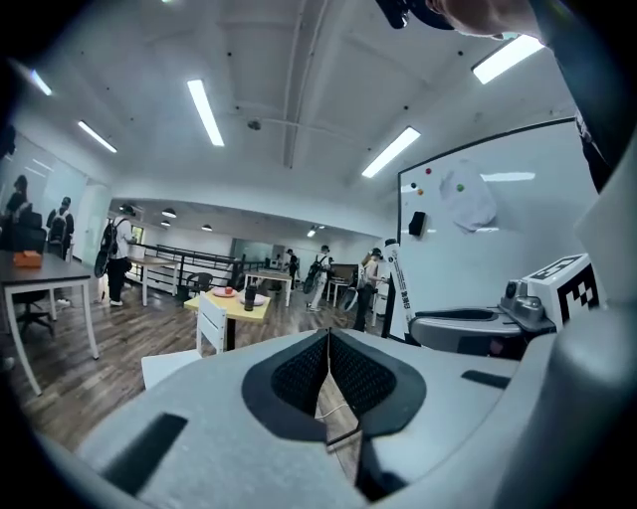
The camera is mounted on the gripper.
the point at (286, 161) camera range: 291 cm.
lens-to-point at (417, 338) distance: 12 cm.
which nearer the point at (322, 220) vs the point at (437, 322): The point at (437, 322).
depth to the point at (263, 303): 121 cm.
the point at (255, 204) depth value: 291 cm.
